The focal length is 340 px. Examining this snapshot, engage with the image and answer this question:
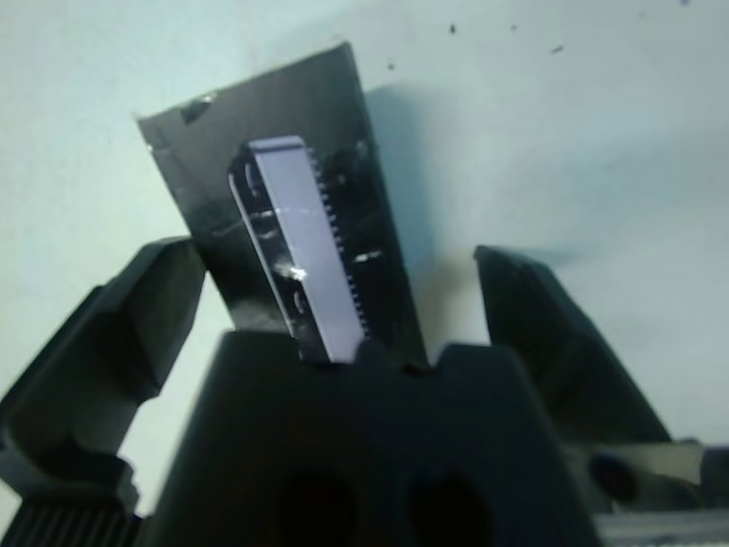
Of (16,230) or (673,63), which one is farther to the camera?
(16,230)

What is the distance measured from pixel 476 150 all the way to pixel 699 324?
0.10 meters

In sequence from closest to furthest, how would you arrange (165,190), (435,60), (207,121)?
(207,121) < (435,60) < (165,190)

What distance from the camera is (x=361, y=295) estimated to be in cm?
10.2

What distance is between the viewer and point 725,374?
12.0 centimetres

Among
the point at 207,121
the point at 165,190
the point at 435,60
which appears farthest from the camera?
the point at 165,190

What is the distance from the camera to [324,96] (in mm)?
82

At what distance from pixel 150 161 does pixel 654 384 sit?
0.22 m

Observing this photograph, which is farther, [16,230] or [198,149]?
[16,230]

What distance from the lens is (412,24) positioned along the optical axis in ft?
0.37

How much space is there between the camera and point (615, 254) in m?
0.12

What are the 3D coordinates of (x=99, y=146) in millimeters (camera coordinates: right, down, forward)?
(-109, -57, 147)

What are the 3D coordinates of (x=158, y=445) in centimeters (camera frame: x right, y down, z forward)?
(-10.6, 9.5, 18.8)

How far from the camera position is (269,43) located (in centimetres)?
12.2

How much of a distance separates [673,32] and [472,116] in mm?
65

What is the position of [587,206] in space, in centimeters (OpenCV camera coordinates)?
(8.3, -2.4, 11.5)

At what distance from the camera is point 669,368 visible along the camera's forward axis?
0.12 metres

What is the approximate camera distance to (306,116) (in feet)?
0.28

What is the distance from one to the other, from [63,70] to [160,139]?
4.06 inches

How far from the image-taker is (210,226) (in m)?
0.10

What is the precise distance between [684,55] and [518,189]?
0.208 feet

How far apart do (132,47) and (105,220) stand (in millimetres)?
75

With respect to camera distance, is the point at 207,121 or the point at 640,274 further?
the point at 640,274
